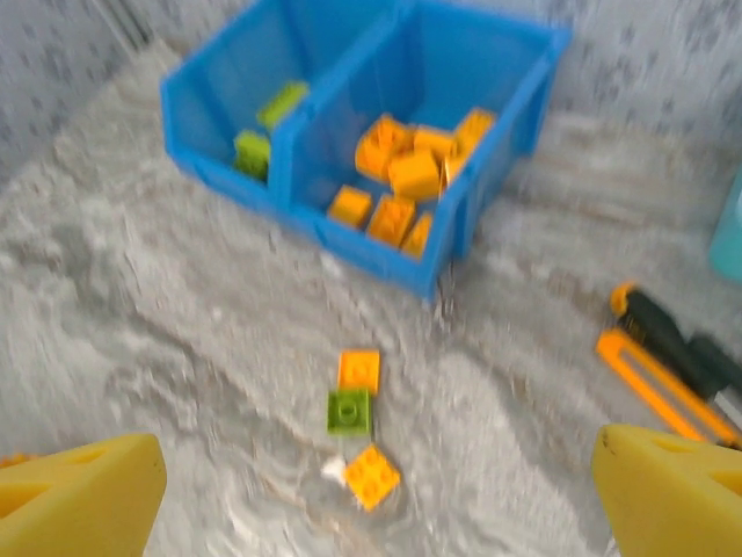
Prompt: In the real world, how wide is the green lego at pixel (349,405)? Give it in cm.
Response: 3.3cm

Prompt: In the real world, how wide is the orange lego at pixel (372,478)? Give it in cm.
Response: 3.2cm

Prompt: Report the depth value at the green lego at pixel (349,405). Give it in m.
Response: 0.341m

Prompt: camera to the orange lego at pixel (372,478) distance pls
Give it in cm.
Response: 32.2cm

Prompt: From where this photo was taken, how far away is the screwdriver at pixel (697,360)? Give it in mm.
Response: 318mm

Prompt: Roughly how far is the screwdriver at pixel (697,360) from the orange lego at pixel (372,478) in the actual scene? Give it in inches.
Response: 9.7in

